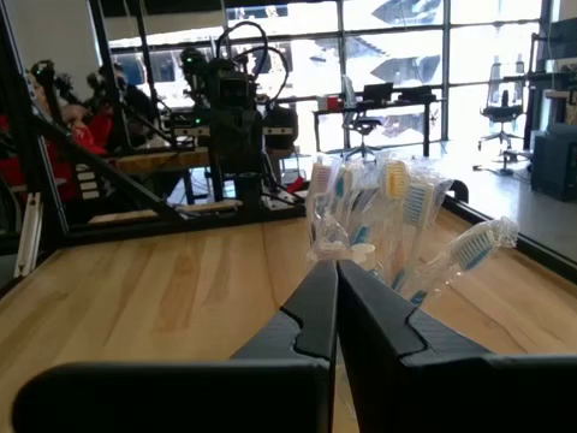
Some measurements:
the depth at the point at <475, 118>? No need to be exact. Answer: about 171 in
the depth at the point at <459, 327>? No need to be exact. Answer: about 15 in
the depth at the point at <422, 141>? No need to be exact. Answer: about 164 in
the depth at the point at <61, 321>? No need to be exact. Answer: about 19 in
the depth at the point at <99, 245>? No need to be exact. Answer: about 28 in
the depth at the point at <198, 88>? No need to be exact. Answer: about 25 in
